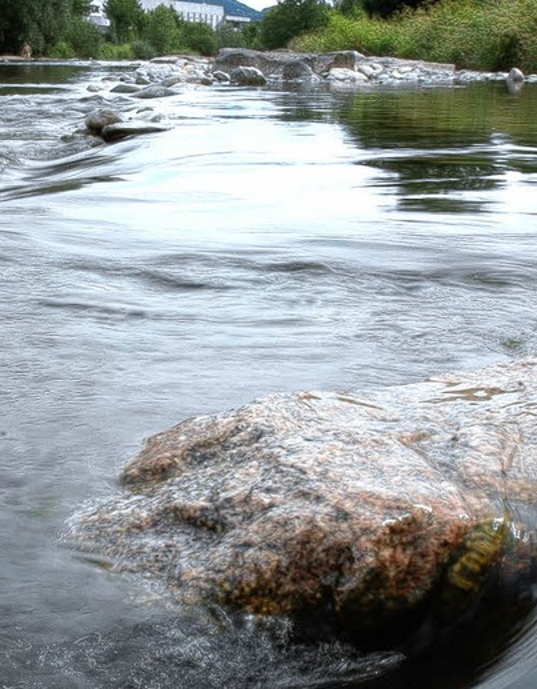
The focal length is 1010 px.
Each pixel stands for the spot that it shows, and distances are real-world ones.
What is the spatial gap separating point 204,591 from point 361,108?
14.7 m

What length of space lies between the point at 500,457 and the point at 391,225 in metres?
3.66

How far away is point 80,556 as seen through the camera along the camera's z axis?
6.51 ft

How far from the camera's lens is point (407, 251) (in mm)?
4975

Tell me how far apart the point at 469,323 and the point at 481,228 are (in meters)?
1.97

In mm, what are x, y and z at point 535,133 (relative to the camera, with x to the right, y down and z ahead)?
(2919, -2303, 11124)

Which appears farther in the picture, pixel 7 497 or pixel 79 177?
pixel 79 177

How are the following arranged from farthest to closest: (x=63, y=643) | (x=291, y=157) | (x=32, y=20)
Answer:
1. (x=32, y=20)
2. (x=291, y=157)
3. (x=63, y=643)

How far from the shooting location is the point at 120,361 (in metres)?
3.21

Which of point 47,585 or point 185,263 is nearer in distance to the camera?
point 47,585

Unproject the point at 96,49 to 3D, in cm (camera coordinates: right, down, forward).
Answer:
(-1207, -2067, 7193)

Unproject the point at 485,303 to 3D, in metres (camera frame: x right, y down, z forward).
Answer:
(0.87, -0.17, 4.06)

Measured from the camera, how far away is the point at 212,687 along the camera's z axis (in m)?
1.61

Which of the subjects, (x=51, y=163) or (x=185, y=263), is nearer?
(x=185, y=263)

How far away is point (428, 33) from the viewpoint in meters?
33.5

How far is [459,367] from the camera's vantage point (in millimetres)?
3228

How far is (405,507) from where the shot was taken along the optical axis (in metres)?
1.86

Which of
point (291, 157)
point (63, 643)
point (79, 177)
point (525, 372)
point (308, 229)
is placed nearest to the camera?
point (63, 643)

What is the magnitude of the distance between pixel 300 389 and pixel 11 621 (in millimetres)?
1367

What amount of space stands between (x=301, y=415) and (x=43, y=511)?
61 centimetres

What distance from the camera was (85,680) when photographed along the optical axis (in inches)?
63.4

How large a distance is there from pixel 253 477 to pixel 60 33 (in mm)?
62167

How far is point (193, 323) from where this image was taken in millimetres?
3734
